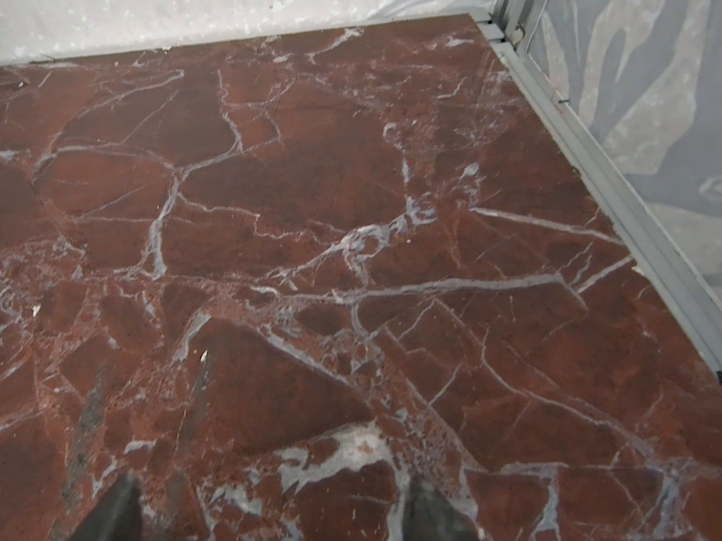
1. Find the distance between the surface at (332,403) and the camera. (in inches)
The surface at (332,403) sits about 8.9 inches away.
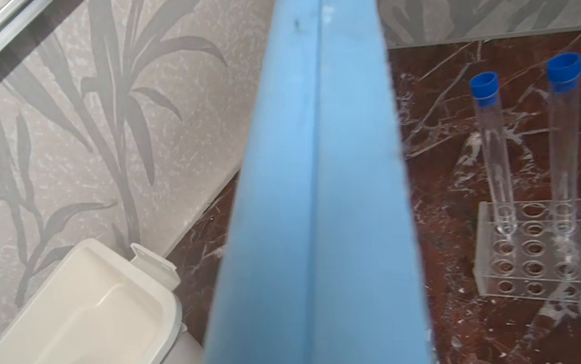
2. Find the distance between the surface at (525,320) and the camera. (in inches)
The surface at (525,320) sits about 14.1 inches away.
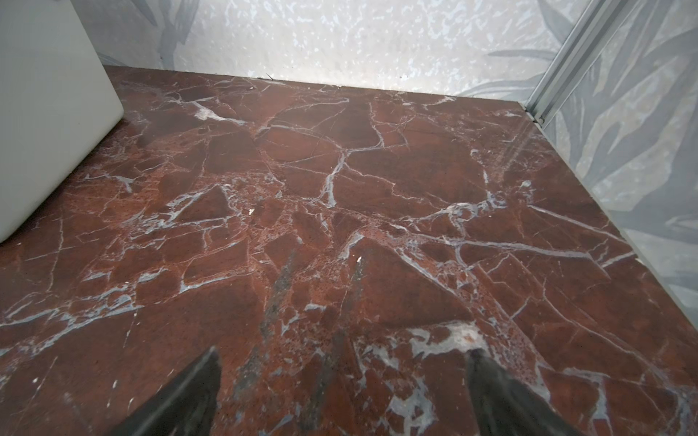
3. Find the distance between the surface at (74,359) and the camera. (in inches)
The surface at (74,359) sits about 5.6 inches away.
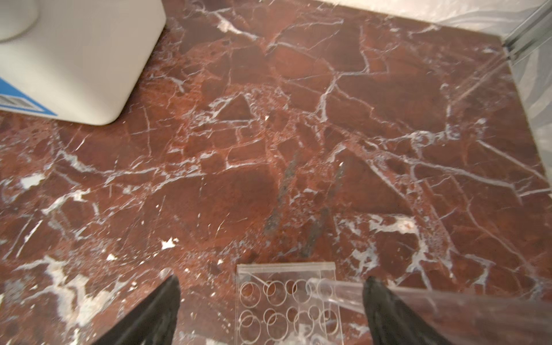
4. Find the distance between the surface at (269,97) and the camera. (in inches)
The surface at (269,97) sits about 9.8 inches away.
